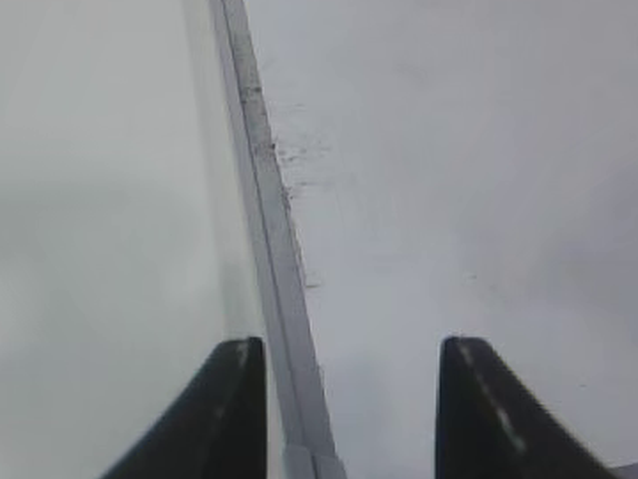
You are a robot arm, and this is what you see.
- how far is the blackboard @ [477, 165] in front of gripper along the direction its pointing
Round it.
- about 26 cm
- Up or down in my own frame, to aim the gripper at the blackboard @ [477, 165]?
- down
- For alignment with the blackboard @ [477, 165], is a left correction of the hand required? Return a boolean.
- false
